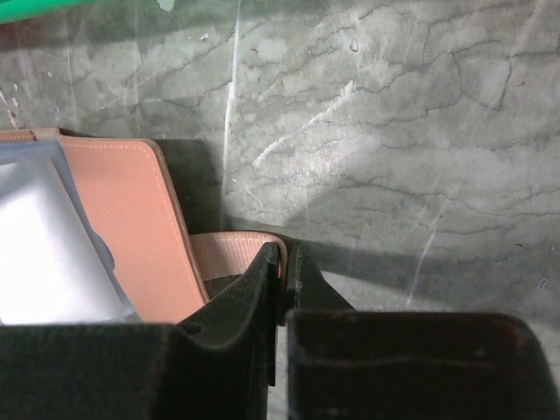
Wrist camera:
Is the camera more than 59 mm away from the spot at (322,374)?
[A] Yes
[B] No
[B] No
The spot at (133,225) vs the spot at (379,63): is the first one nearer the camera?
[A] Yes
[B] No
[B] No
how far away is the spot at (509,15) from the camera in this shot
[A] 87 mm
[B] 51 mm
[C] 147 mm
[A] 87 mm
I want to know how far the spot at (52,343) is from the camera.
[A] 9 mm
[B] 4 mm
[C] 17 mm
[D] 33 mm
[D] 33 mm
Estimate the real-world distance between the spot at (130,121) and the spot at (52,343).
[A] 306 mm
[B] 210 mm
[C] 100 mm
[D] 145 mm
[D] 145 mm
